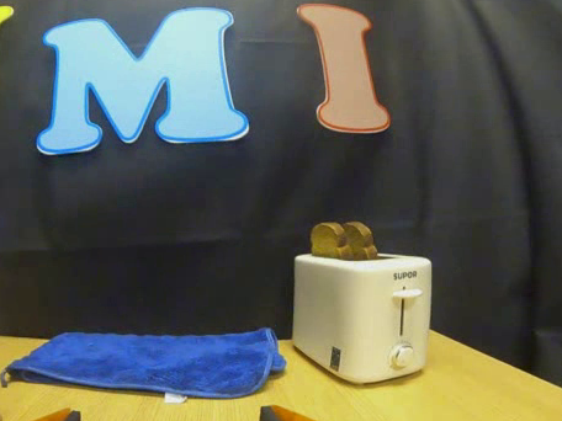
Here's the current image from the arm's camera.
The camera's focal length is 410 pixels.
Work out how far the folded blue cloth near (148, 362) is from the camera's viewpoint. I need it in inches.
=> approximately 16.2in
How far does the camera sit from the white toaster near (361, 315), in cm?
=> approximately 40.8cm
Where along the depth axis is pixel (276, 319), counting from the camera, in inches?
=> approximately 25.0in
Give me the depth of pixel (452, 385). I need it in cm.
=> approximately 36.8cm
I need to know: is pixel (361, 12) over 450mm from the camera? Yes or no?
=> yes
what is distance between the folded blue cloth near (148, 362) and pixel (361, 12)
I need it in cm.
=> approximately 84.2cm
